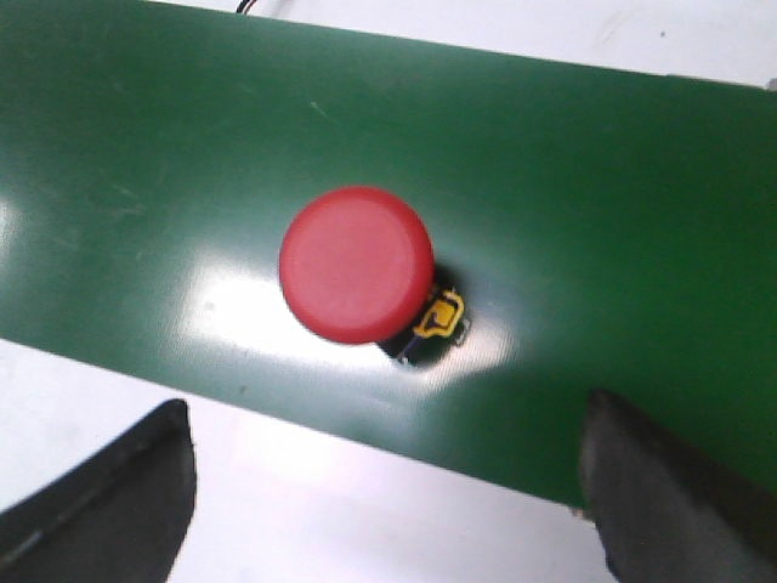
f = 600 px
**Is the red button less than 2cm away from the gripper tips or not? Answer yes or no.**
No

